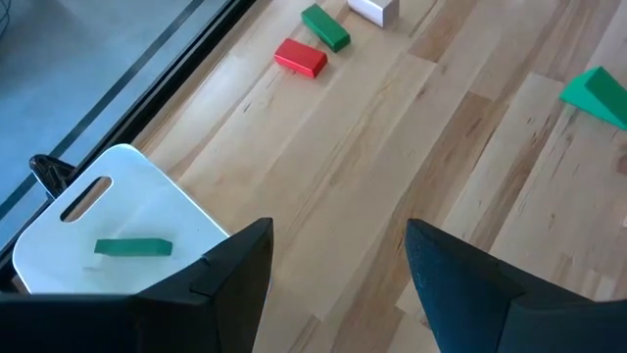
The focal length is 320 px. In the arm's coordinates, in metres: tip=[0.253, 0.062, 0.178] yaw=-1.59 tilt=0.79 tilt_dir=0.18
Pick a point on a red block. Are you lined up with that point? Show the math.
Red block: pixel (297, 55)
Going straight down, the gripper lands at: (369, 288)
Gap right in the picture ~ -0.068 m
Gap up in the picture ~ 0.269 m
Picture right, in the arm's axes = (cos(yaw), sin(yaw)) = (cos(-1.59), sin(-1.59)) = (-0.019, -1.000)
Picture up, in the arm's axes = (-sin(yaw), cos(yaw)) = (1.000, -0.019)
Move = gap right * picture right + gap up * picture up = -0.068 * (-0.019, -1.000) + 0.269 * (1.000, -0.019) = (0.270, 0.063) m
Target = tip + move = (0.253, 0.062) + (0.270, 0.063) = (0.523, 0.125) m
Distance to move = sqrt(0.270**2 + 0.063**2) = 0.277 m
Lined up (within 0.02 m)? 0.277 >= 0.02, so no
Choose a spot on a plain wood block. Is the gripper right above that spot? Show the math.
Plain wood block: pixel (379, 16)
Going straight down, the gripper lands at: (369, 288)
Gap right in the picture ~ 0.034 m
Gap up in the picture ~ 0.308 m
Picture right, in the arm's axes = (cos(yaw), sin(yaw)) = (cos(-1.59), sin(-1.59)) = (-0.019, -1.000)
Picture up, in the arm's axes = (-sin(yaw), cos(yaw)) = (1.000, -0.019)
Move = gap right * picture right + gap up * picture up = 0.034 * (-0.019, -1.000) + 0.308 * (1.000, -0.019) = (0.307, -0.040) m
Target = tip + move = (0.253, 0.062) + (0.307, -0.040) = (0.560, 0.022) m
Distance to move = sqrt(0.307**2 + (-0.040)**2) = 0.310 m
Lined up (within 0.02 m)? 0.310 >= 0.02, so no
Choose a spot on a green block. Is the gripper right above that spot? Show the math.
Green block: pixel (318, 21)
Going straight down, the gripper lands at: (369, 288)
Gap right in the picture ~ -0.041 m
Gap up in the picture ~ 0.320 m
Picture right, in the arm's axes = (cos(yaw), sin(yaw)) = (cos(-1.59), sin(-1.59)) = (-0.019, -1.000)
Picture up, in the arm's axes = (-sin(yaw), cos(yaw)) = (1.000, -0.019)
Move = gap right * picture right + gap up * picture up = -0.041 * (-0.019, -1.000) + 0.320 * (1.000, -0.019) = (0.321, 0.035) m
Target = tip + move = (0.253, 0.062) + (0.321, 0.035) = (0.574, 0.097) m
Distance to move = sqrt(0.321**2 + 0.035**2) = 0.323 m
Lined up (within 0.02 m)? 0.323 >= 0.02, so no
